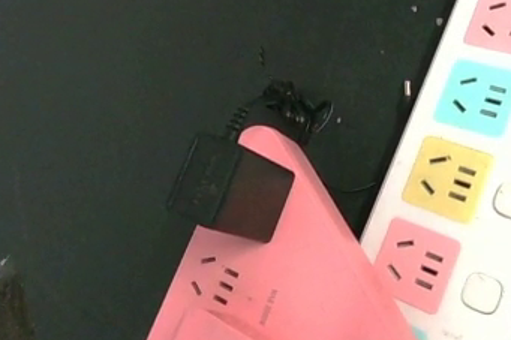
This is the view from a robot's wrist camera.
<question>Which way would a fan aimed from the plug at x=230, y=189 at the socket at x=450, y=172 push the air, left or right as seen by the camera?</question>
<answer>right</answer>
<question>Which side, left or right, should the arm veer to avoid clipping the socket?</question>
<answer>left</answer>
